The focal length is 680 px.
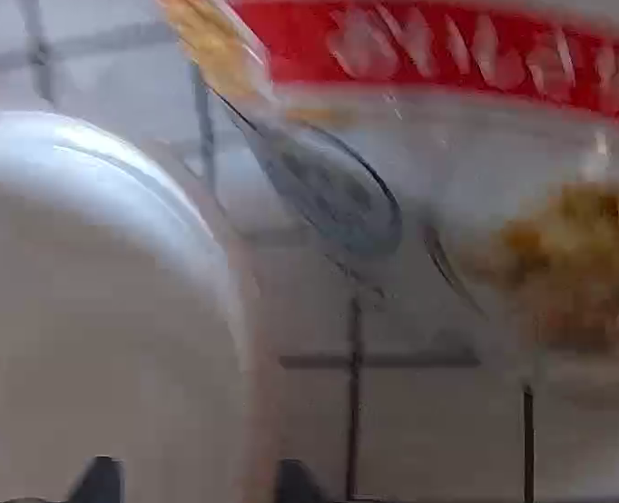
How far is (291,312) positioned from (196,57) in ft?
0.28

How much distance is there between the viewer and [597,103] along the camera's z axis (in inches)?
3.89

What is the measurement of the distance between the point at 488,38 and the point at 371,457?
0.11 m

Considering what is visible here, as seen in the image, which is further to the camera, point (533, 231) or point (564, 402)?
point (564, 402)

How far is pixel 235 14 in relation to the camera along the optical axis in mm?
113

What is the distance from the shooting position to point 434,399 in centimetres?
17.7

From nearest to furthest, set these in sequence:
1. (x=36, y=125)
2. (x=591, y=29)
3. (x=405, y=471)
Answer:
(x=591, y=29)
(x=36, y=125)
(x=405, y=471)

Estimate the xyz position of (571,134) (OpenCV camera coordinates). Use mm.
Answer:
(43, -19, 103)

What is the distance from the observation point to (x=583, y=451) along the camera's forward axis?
16.5 centimetres

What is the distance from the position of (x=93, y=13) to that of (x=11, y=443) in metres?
0.13

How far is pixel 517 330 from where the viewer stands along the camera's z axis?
0.446ft

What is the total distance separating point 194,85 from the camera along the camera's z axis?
0.20 m

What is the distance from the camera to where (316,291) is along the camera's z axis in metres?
0.20

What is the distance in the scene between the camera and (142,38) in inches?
7.67

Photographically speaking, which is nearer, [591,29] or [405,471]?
[591,29]

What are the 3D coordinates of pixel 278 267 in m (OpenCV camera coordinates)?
(-0.009, 0.005, 0.201)

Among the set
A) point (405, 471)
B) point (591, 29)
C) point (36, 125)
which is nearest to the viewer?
point (591, 29)

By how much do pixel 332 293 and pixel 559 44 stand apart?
113 mm

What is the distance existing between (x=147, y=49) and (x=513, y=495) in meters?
0.16

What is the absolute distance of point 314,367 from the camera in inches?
7.32

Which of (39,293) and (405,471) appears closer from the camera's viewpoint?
(39,293)

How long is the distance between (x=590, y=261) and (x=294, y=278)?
0.327 ft

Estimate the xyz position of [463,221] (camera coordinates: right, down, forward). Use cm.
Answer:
(2.8, -0.6, 12.3)
